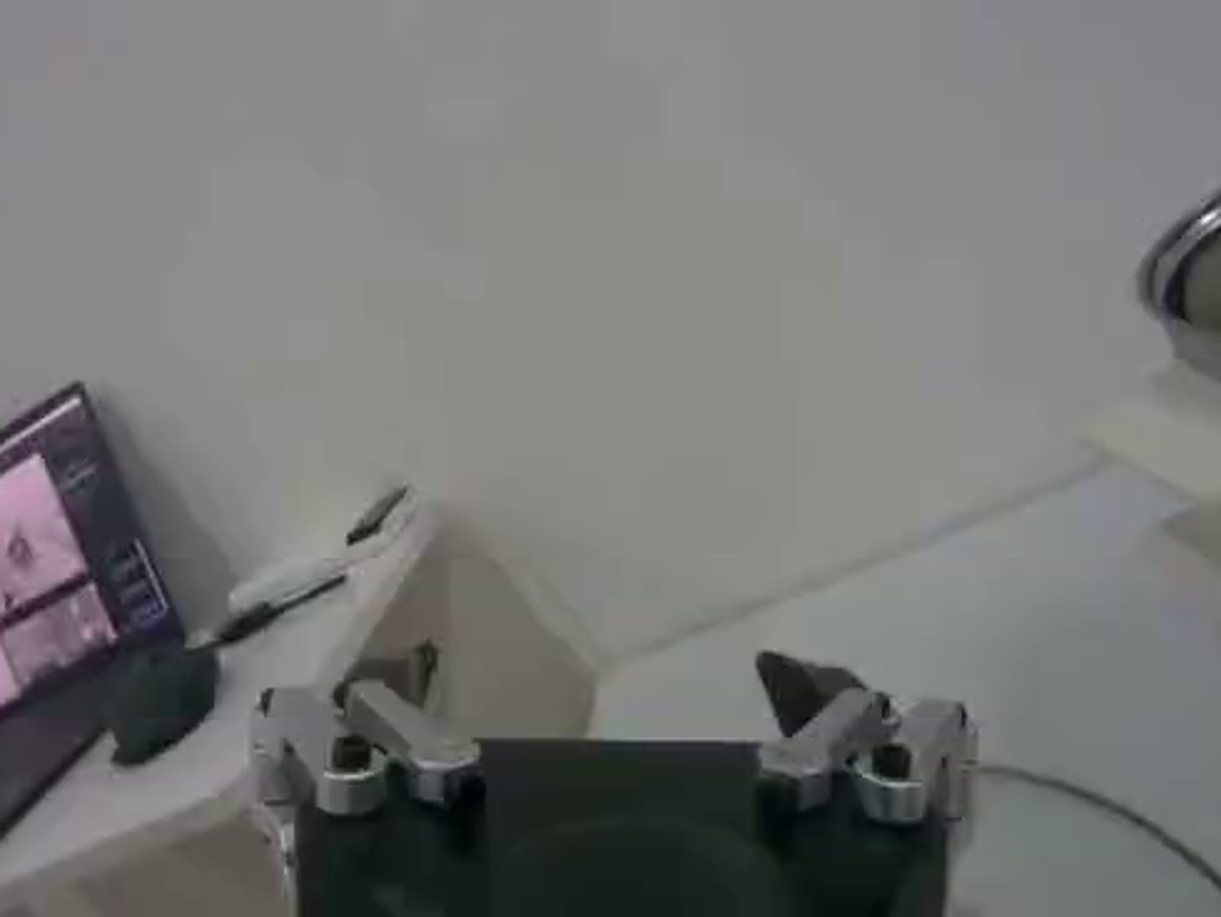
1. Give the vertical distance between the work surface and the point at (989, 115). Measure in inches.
10.7 inches.
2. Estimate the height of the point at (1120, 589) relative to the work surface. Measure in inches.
0.0 inches.
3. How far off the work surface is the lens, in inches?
14.2 inches.
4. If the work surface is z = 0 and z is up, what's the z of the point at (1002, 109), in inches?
10.7 inches.
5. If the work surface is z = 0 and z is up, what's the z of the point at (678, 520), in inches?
3.8 inches.
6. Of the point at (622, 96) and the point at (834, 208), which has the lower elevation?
The point at (834, 208).
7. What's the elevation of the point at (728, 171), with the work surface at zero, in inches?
12.8 inches.
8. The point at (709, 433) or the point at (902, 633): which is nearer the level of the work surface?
The point at (902, 633).
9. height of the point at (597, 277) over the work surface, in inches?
12.0 inches.
